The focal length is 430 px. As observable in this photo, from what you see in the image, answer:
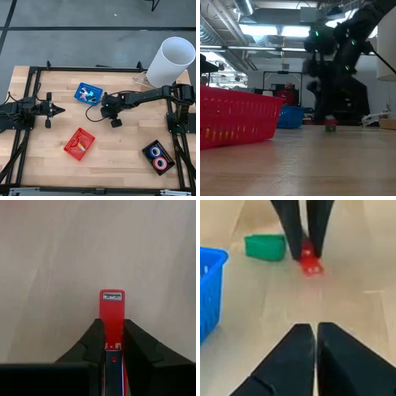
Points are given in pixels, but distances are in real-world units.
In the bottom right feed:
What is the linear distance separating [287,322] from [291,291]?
0.041m

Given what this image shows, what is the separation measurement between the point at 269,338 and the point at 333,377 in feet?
0.765

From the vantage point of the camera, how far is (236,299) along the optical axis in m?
0.357

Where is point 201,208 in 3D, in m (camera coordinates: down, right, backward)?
(-0.109, -0.117, -0.507)

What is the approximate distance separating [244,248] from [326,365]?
1.138 ft

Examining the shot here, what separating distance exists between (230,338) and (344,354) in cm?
24.0

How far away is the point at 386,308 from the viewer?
0.339 m

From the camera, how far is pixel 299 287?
36.7 cm

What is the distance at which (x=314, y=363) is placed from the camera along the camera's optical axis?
0.278 ft

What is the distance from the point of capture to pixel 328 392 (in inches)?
3.53

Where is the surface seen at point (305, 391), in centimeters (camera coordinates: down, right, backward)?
(1.5, 0.1, -7.0)

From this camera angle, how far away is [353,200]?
49.9 centimetres

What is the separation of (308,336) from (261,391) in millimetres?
30

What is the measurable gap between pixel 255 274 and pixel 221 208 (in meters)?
0.156

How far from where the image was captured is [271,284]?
1.216 ft

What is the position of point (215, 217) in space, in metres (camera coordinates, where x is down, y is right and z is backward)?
(-0.093, -0.096, -0.484)

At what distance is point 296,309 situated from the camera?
0.342 metres

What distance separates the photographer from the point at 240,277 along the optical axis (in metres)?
0.383
